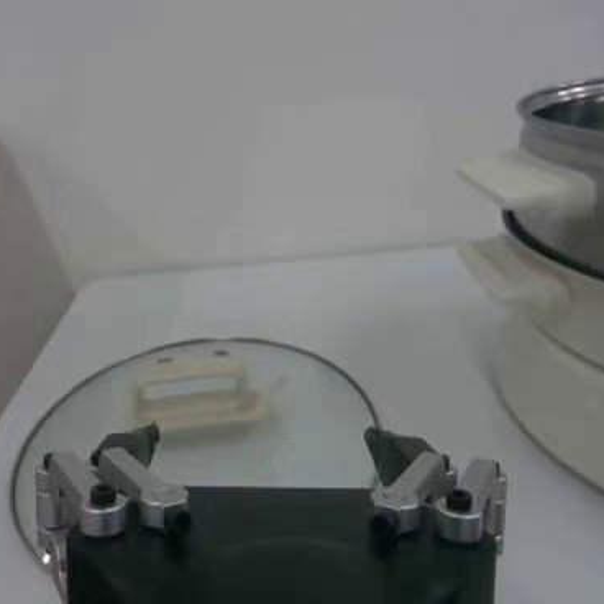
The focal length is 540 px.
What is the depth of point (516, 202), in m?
0.28
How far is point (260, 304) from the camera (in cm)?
60.7
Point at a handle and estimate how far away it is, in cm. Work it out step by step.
Position in the image: (517, 179)
Edges: (459, 175), (595, 186)
Apparent size = √((595 − 459)² + (186 − 175)²) = 136 px
Real size ≈ 7.5 cm
Distance from the camera = focal length × real size ÷ apparent size = 540 × 7.5 ÷ 136 = 29.8 cm
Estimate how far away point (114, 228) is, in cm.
69.7
